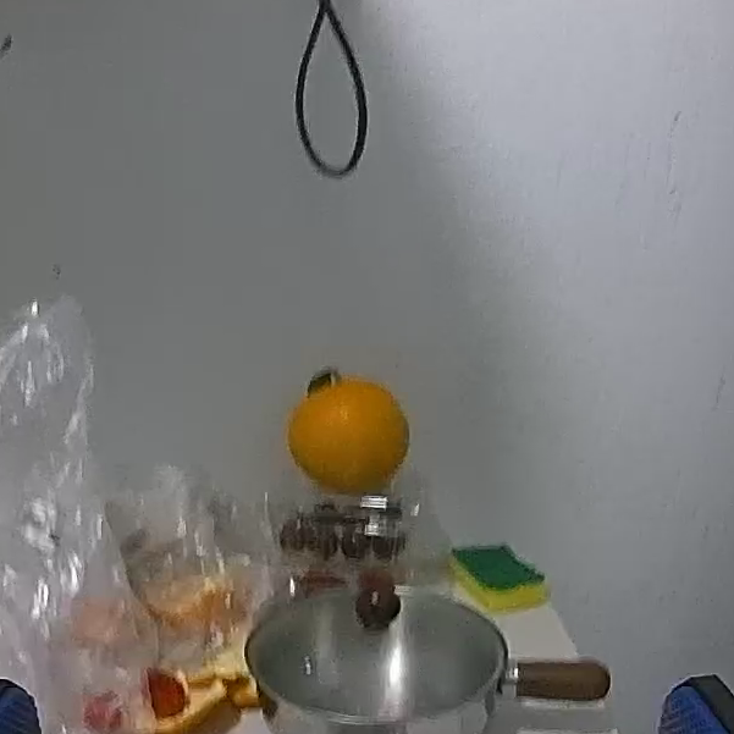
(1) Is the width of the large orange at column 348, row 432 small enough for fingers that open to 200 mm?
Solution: Yes.
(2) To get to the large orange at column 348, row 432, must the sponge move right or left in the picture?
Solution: Left.
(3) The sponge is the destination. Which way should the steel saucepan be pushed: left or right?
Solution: Right.
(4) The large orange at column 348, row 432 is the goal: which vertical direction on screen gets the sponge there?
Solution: Up.
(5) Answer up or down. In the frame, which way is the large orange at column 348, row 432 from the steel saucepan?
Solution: Up.
